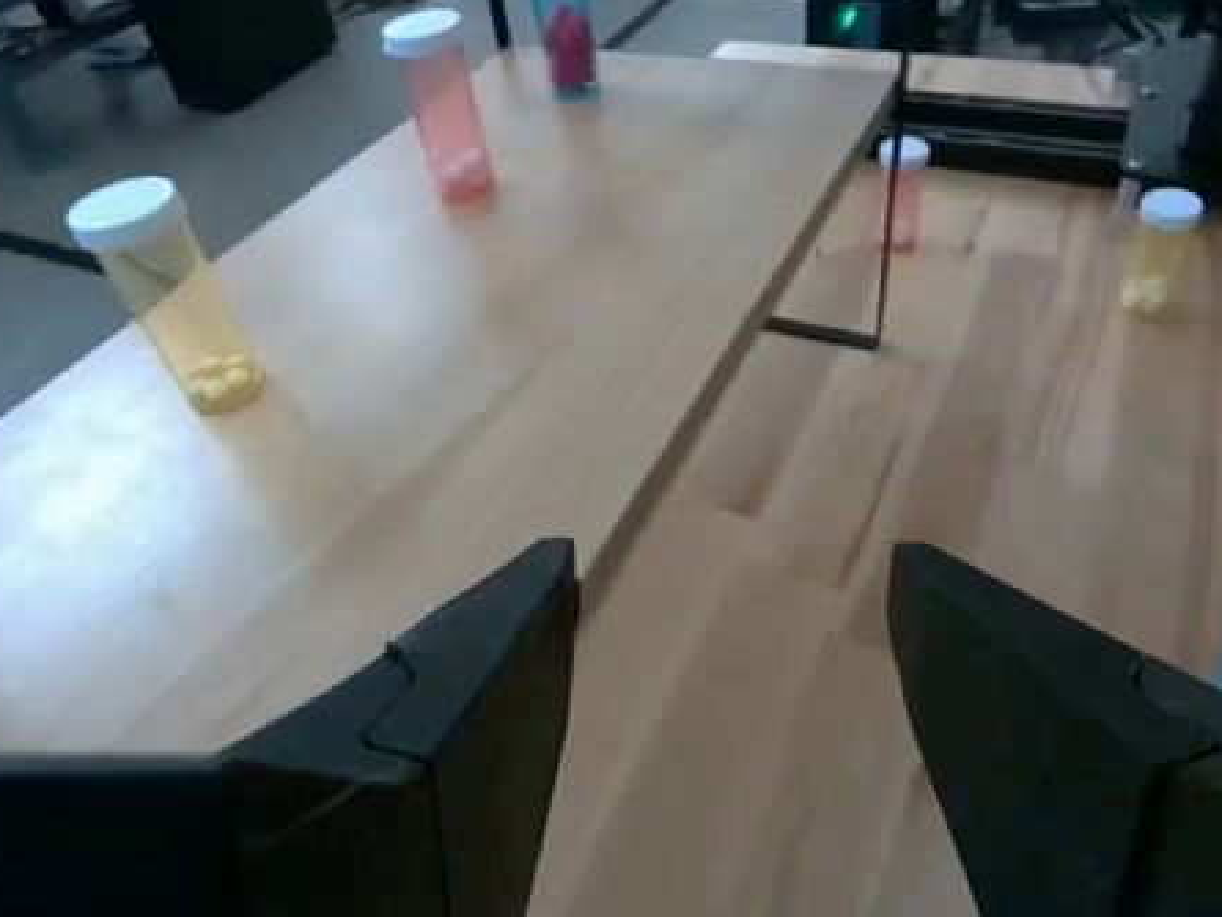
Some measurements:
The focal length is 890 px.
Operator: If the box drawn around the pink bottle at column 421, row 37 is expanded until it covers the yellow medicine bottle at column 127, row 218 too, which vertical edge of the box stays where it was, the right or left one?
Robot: right
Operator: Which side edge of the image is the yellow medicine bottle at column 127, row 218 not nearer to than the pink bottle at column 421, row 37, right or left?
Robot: right
